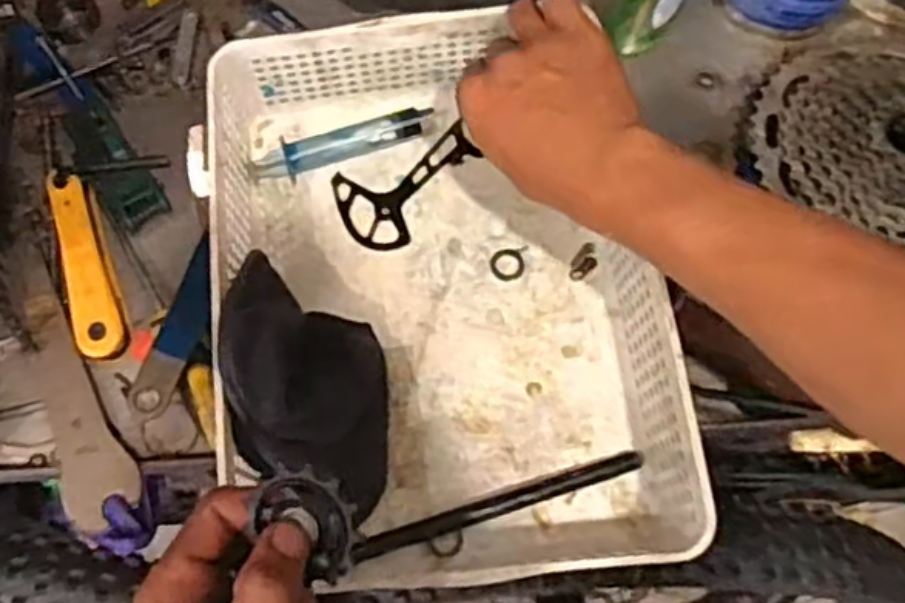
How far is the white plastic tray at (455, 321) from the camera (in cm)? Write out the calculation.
Opposite edges: (377, 18), (503, 584)
Actual span ≈ 35.1 cm
Apparent span = √((503 - 377)² + (584 - 18)²) = 580 px
Focal length ≈ 930 px
Depth = focal length · actual span / apparent span = 930 · 35.1 / 580 = 56.3 cm
